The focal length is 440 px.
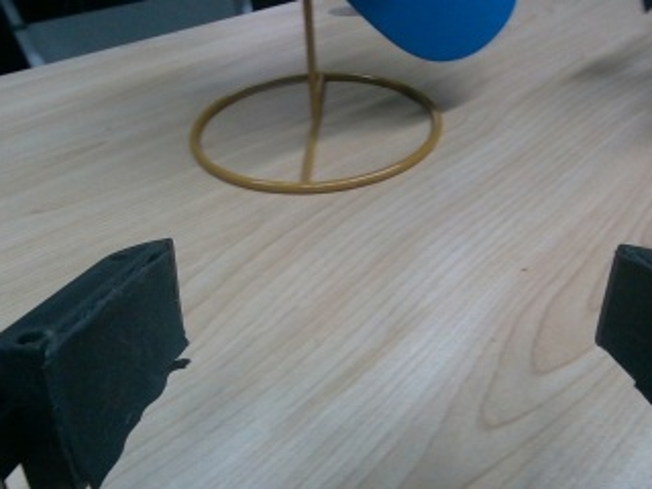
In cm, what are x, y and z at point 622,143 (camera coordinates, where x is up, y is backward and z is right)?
(5.9, -24.9, 17.4)

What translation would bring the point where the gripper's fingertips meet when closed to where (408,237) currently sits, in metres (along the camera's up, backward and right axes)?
(0.011, -0.088, 0.022)

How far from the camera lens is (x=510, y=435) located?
0.129 meters

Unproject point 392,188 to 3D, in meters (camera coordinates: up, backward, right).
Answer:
(0.029, -0.232, 0.035)

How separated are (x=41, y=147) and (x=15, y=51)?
4.921ft

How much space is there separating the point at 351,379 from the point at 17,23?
166.4cm

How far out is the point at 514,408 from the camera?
135 mm

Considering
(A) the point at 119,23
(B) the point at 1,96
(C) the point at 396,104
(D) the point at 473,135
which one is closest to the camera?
(D) the point at 473,135

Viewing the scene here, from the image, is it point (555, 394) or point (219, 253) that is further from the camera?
point (219, 253)

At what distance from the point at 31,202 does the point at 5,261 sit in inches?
1.92

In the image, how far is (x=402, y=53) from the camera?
0.386 meters

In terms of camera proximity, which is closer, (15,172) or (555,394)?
(555,394)

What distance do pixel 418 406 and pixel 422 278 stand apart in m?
0.057

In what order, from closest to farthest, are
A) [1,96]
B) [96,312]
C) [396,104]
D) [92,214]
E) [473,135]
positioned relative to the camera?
[96,312] → [92,214] → [473,135] → [396,104] → [1,96]

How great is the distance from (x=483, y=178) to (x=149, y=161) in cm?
19.4

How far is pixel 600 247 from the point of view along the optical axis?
186 millimetres

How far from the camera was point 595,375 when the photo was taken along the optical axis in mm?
141

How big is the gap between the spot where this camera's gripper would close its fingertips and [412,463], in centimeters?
5.8

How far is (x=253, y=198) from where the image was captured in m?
0.233

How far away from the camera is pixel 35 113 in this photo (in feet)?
1.109

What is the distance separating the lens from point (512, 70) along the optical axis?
344mm

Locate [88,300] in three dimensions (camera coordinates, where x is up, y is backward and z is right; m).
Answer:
(-0.008, -0.067, -0.035)

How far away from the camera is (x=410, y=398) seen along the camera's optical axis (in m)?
0.142

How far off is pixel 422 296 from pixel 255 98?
0.223 metres

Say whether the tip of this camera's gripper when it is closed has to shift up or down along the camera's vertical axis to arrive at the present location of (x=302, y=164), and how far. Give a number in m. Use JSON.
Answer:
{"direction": "up", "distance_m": 0.054}

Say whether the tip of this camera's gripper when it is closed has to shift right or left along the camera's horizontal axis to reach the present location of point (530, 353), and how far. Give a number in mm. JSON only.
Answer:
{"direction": "right", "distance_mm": 56}

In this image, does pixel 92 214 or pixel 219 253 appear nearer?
pixel 219 253
